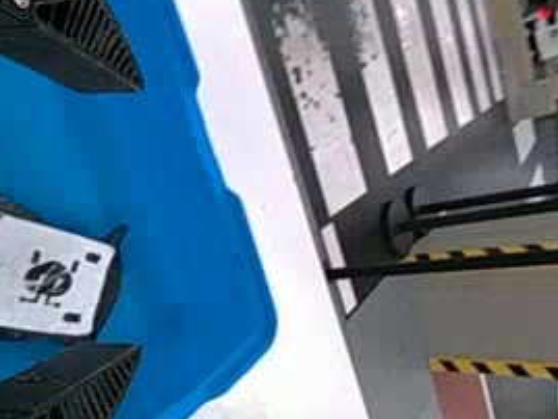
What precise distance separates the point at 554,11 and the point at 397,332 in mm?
8460

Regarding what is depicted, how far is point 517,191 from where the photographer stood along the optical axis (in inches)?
90.51

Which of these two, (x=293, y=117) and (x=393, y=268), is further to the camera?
(x=293, y=117)

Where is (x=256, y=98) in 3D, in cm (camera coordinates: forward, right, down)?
(48.5, -2.4, -11.9)

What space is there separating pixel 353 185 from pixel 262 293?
1.919 m

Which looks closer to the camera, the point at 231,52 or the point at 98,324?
the point at 98,324

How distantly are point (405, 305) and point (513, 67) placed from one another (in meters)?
5.148

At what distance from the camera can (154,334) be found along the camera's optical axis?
0.353 m

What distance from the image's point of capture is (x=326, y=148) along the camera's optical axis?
6.756 feet

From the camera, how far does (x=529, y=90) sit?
602.7 centimetres

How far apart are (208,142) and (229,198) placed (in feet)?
0.141

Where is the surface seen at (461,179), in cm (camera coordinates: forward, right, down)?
(370.3, 154.2, -25.4)

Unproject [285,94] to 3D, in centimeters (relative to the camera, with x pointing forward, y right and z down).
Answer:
(186.0, 2.8, -47.4)

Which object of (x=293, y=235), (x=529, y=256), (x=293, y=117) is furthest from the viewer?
(x=293, y=117)

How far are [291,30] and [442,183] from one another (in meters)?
1.869

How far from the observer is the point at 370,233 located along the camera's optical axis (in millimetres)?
2280

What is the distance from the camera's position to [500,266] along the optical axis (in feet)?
4.744

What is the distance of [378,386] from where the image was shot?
2.119m

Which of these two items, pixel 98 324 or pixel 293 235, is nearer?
pixel 98 324

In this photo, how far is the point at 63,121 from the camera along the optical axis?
31.9 cm

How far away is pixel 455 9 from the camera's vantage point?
4.317m

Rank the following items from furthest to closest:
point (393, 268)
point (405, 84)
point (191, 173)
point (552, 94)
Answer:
point (552, 94)
point (405, 84)
point (393, 268)
point (191, 173)

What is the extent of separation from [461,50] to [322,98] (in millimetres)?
2915
